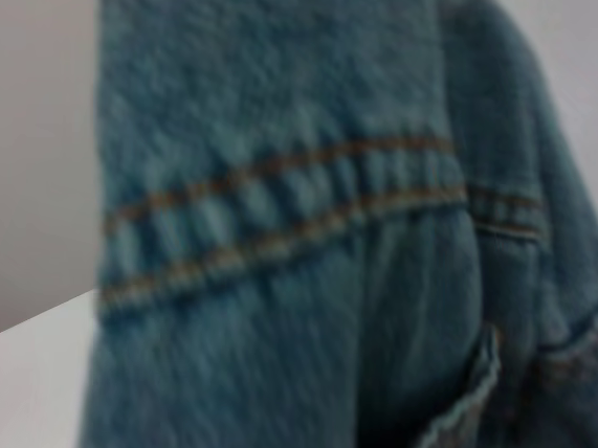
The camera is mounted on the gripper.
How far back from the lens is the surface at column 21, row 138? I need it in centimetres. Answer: 65.1 centimetres
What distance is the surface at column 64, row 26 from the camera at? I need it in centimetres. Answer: 59.9 centimetres
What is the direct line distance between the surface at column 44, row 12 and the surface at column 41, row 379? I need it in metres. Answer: 0.335 metres
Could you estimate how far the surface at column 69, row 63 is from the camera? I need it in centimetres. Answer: 61.2 centimetres
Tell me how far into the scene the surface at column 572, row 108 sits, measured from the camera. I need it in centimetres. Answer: 44.0 centimetres
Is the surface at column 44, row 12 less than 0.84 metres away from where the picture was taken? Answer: yes
